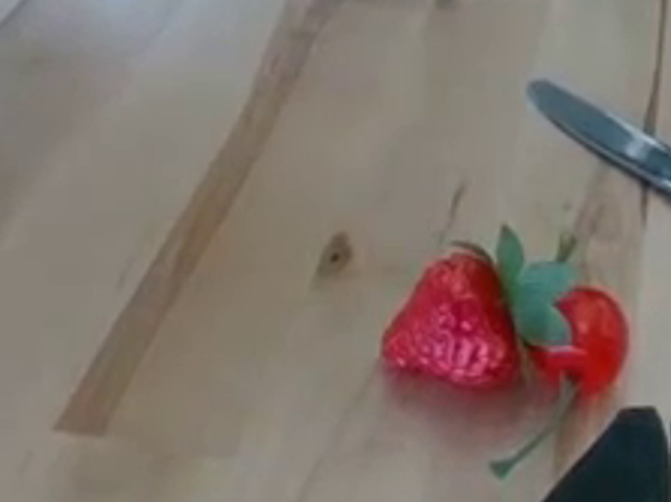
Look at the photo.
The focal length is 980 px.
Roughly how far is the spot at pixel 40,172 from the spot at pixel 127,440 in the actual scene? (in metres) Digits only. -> 0.106
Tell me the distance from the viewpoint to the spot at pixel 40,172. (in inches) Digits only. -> 12.4
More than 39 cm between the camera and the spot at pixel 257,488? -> No
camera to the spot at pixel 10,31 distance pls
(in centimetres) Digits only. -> 37.3
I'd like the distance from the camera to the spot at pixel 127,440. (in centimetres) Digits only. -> 24.0
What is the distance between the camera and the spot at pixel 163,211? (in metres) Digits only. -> 0.297
